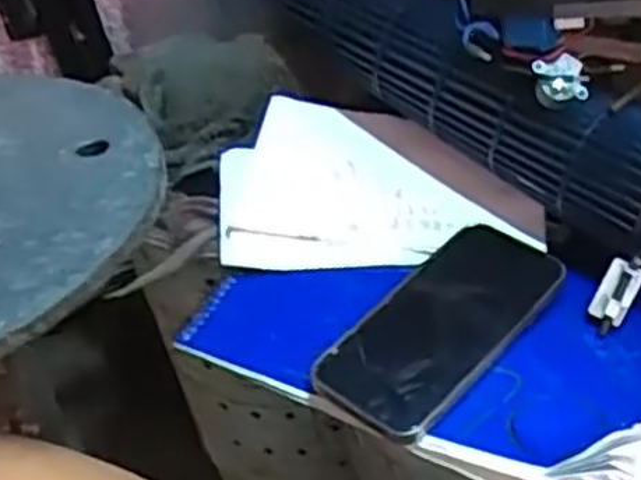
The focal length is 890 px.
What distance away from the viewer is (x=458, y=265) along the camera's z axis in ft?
1.88

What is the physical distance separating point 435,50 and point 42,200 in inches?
13.39

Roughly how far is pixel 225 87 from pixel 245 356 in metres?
0.26

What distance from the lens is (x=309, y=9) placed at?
700mm

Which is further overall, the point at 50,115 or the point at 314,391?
the point at 314,391

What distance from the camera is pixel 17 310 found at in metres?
0.29

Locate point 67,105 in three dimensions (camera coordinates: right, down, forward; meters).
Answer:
(-0.105, -0.056, 0.412)

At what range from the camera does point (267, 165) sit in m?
0.66

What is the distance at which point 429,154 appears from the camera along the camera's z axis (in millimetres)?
667

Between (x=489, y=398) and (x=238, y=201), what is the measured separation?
235mm

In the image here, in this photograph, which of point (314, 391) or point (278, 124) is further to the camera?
point (278, 124)

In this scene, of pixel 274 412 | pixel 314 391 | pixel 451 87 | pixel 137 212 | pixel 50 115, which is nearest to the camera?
pixel 137 212

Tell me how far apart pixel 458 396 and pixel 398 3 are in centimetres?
31.4

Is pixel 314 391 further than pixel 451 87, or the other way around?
pixel 451 87

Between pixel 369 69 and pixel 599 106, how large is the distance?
7.64 inches

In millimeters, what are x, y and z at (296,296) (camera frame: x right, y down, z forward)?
(-14, 37, 579)

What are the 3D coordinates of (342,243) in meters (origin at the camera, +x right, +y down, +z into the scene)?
(0.016, 0.003, 0.592)

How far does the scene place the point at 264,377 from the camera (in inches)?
20.87

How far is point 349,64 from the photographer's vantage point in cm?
69.0

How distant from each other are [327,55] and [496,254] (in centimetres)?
23.1

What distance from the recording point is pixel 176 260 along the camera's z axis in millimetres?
648

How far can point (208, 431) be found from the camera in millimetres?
808

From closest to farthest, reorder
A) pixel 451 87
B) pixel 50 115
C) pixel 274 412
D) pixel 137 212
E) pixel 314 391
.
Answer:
pixel 137 212
pixel 50 115
pixel 314 391
pixel 451 87
pixel 274 412
